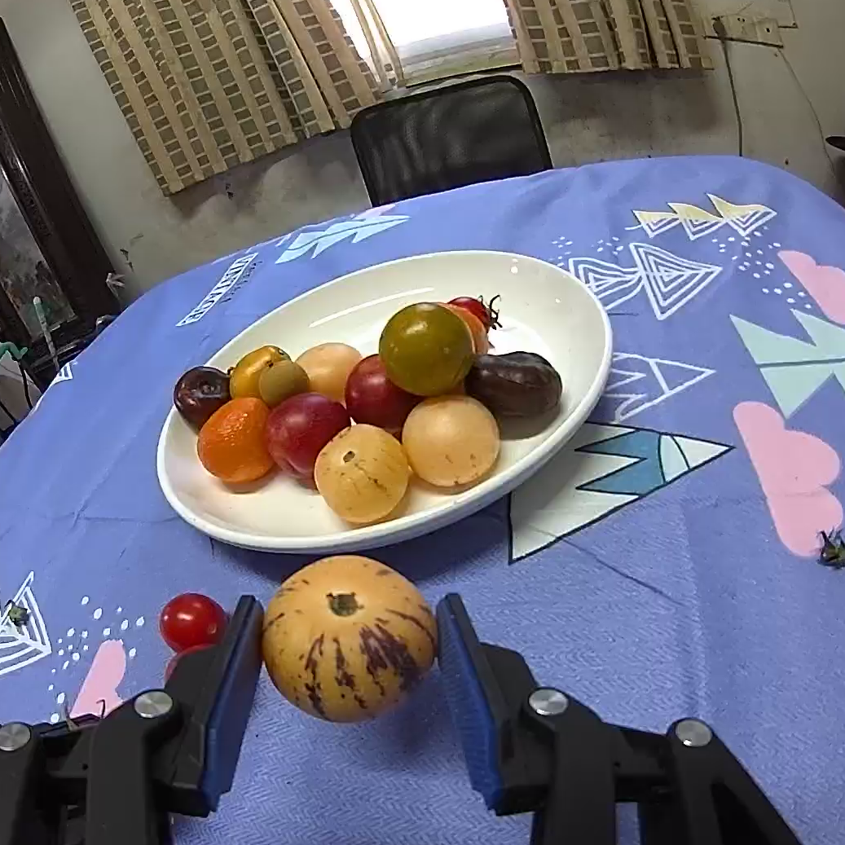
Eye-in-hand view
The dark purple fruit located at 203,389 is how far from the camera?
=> The camera is 29.3 cm from the dark purple fruit located at 203,389.
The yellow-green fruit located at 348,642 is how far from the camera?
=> The camera is 10.6 cm from the yellow-green fruit located at 348,642.
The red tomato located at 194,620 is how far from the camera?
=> The camera is 19.2 cm from the red tomato located at 194,620.
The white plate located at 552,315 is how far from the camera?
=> The camera is 25.6 cm from the white plate located at 552,315.
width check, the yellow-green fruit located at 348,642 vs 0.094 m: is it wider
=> no
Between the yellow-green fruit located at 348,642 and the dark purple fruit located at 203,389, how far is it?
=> Looks like 22.7 cm.
